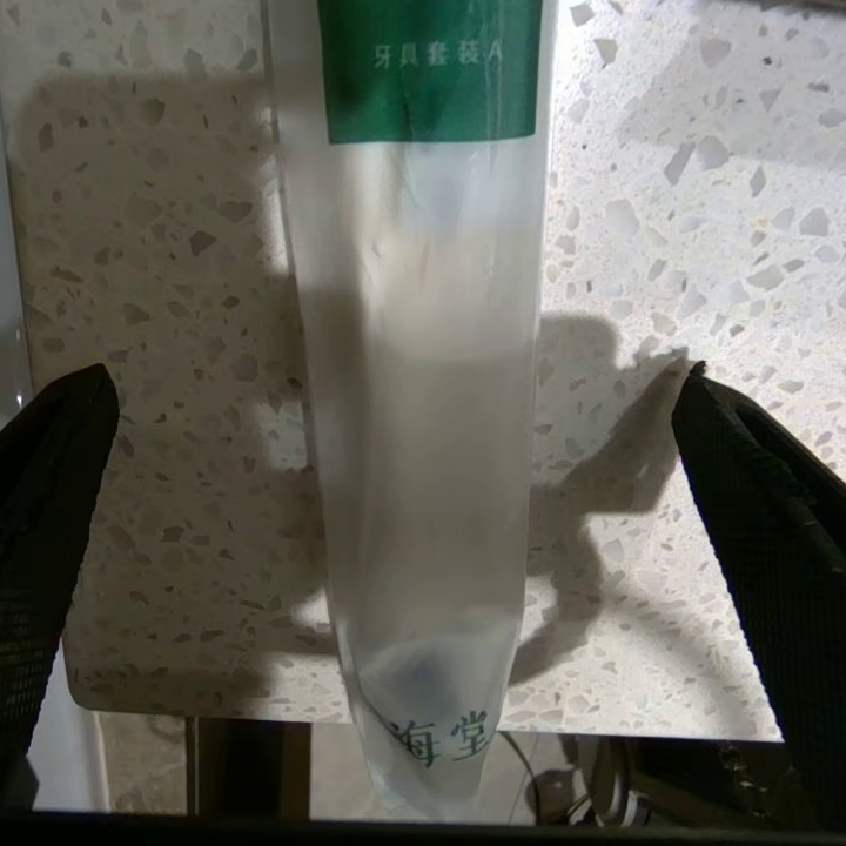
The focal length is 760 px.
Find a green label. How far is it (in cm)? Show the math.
Location: (430, 60)
Opposite edges: (323, 71), (537, 71)
Span in the image = 537 - 323 = 214 px
Actual span ~ 2.7 cm
Depth = focal length * actual span / span in the image = 760 * 2.7 / 214 = 9.6 cm
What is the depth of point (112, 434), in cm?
12.4
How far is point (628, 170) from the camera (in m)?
0.111
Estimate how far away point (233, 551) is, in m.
0.146
